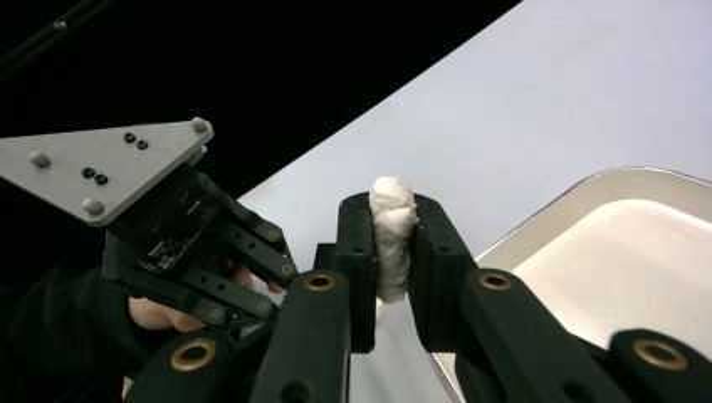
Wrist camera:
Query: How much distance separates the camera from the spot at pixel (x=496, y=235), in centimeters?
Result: 23.0
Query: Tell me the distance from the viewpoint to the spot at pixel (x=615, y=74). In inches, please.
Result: 11.2
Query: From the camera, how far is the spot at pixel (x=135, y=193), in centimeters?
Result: 14.3
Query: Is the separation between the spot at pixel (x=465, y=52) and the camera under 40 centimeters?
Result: no
